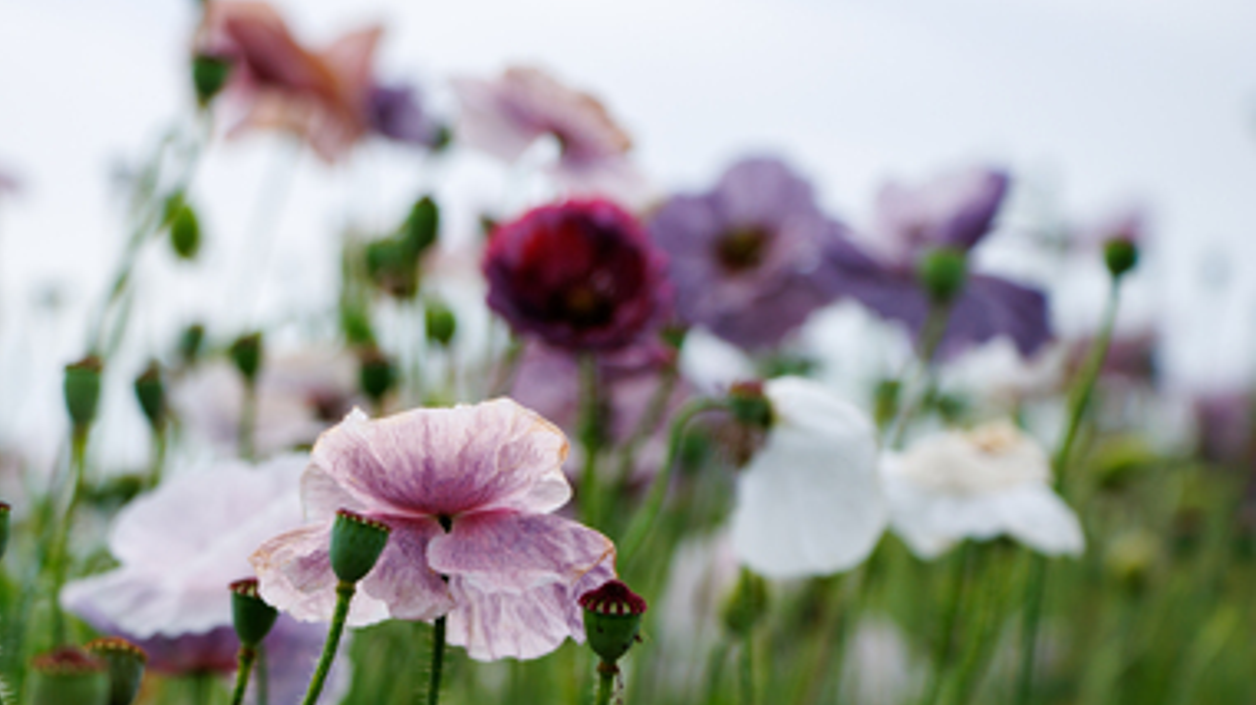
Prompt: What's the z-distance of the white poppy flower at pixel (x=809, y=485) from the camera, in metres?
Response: Its depth is about 0.508 m.

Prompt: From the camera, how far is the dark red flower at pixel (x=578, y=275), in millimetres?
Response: Around 556 mm.

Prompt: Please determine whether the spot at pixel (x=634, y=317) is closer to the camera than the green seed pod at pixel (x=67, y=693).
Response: No.

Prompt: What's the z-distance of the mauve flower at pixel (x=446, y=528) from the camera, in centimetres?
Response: 39.6 cm from the camera.

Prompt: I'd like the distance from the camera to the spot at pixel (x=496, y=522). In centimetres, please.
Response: It's roughly 38.8 cm from the lens.

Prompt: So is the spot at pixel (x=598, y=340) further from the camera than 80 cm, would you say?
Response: No.

